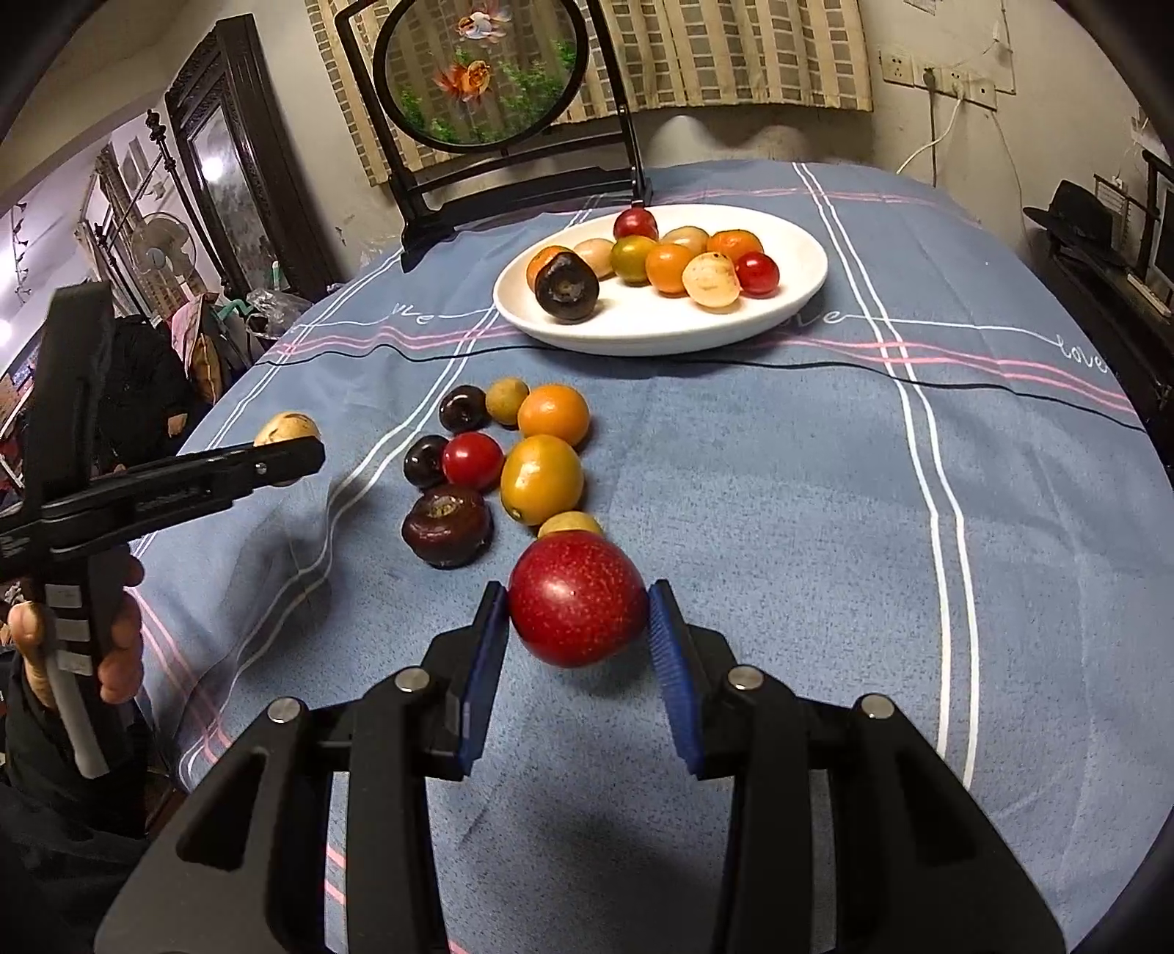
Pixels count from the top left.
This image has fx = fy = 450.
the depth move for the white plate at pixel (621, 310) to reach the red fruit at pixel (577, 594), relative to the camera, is closer
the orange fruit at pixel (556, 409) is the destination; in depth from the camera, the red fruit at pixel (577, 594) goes farther
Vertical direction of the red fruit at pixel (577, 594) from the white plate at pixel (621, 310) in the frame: down
